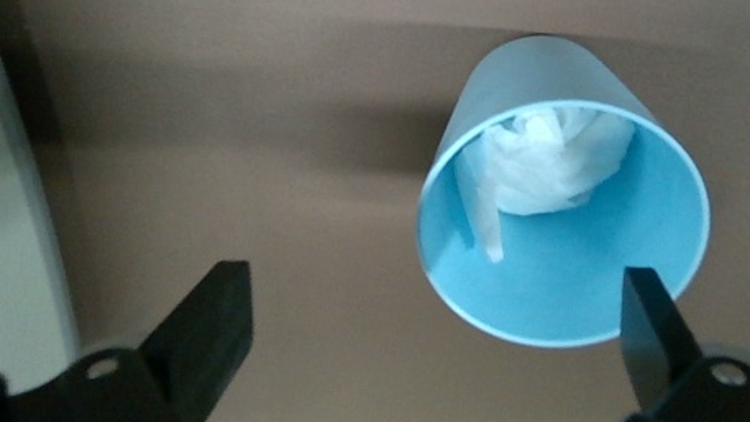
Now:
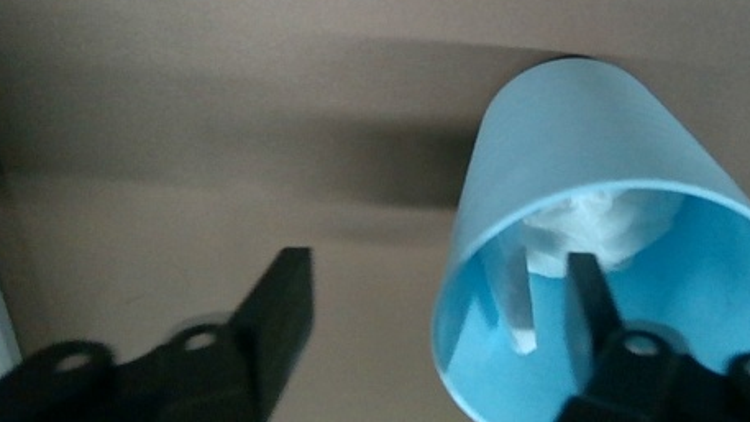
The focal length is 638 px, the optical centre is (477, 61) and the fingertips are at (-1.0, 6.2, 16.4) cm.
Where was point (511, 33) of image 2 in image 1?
[489, 17]
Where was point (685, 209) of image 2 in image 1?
[629, 155]
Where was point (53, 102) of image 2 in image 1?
[107, 78]
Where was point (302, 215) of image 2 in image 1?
[313, 178]
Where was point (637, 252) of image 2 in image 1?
[590, 187]
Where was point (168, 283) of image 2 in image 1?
[199, 240]
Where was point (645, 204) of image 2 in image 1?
[594, 149]
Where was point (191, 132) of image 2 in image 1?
[221, 104]
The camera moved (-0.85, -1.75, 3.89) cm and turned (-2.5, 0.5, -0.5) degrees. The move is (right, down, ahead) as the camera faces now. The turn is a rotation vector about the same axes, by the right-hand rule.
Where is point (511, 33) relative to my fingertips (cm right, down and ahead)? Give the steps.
Same point in image 1: (489, 17)
Lens distortion: small
With the camera's turn undone = (489, 17) rotated by (2.5, -0.5, 0.5) degrees = (484, -11)
Shift in y = -11 - 33 = -44 px
Pixels from centre = -11 - 61 = -72 px
Depth = (focal length * move down - pixels from centre * move ahead) / shift = (638 * (-1.75) - (-72) * 3.89) / (-44) = (-1116.5 - (-280.08)) / (-44) = -836.42 / (-44) = 19.0 cm
Right of the camera = (x - centre x) * depth / focal length = (511 - 477) * 19.0 / 638 = 1.0 cm
Down from the camera = (y - centre y) * depth / focal length = (33 - 61) * 19.0 / 638 = -0.8 cm
Offset = (right, down, depth) - fingertips = (1.0, -0.8, 19.0) - (-1.0, 6.2, 16.4) = (2.0, -7.0, 2.6) cm
Between the fingers? no
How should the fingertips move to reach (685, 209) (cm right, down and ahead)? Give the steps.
Same point in image 1: (629, 155)
Lens distortion: small
With the camera's turn undone = (629, 155) rotated by (2.5, -0.5, 0.5) degrees = (622, 128)
Shift in y = 128 - 209 = -81 px
Pixels from centre = 128 - 61 = 67 px
Depth = (focal length * move down - pixels from centre * move ahead) / shift = (638 * (-1.75) - 67 * 3.89) / (-81) = (-1116.5 - 260.63) / (-81) = -1377.13 / (-81) = 17.0 cm
Right of the camera = (x - centre x) * depth / focal length = (685 - 477) * 17.0 / 638 = 5.5 cm
Down from the camera = (y - centre y) * depth / focal length = (209 - 61) * 17.0 / 638 = 3.9 cm
Offset = (right, down, depth) - fingertips = (5.5, 3.9, 17.0) - (-1.0, 6.2, 16.4) = (6.5, -2.3, 0.6) cm
Between the fingers? no
